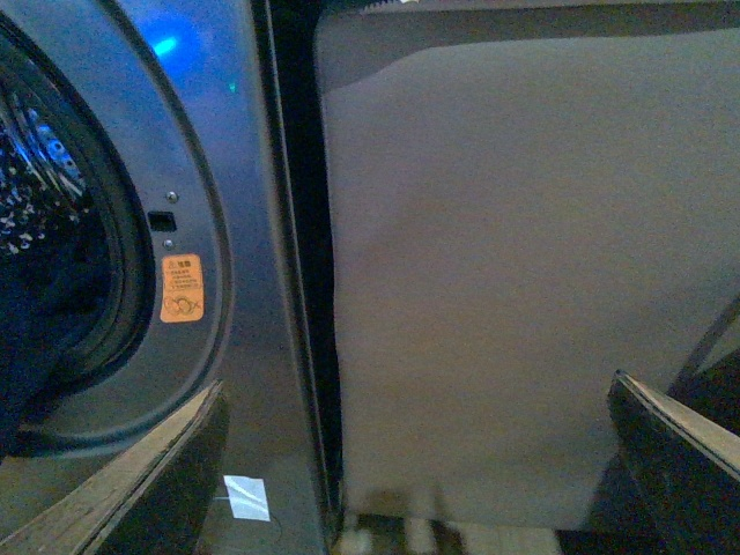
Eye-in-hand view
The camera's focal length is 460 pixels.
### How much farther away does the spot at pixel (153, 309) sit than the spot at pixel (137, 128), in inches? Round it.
3 inches

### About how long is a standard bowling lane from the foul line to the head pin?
It is 60 feet, or about 18.3 metres, long.

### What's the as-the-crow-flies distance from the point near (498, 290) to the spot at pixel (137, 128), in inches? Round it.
11 inches

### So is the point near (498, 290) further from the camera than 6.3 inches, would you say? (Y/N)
Y

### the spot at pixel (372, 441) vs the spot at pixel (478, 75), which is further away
the spot at pixel (372, 441)

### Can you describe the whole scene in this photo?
The front of a grey machine with a round opening, which looks like a front-loading washer or dryer, fills the left side. A smooth grey panel stands to its right, with a dark gap between the two. Parts of the gripper reach in from the lower left and lower right.

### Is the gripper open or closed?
Open

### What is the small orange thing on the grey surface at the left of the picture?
A sticker with printed markings

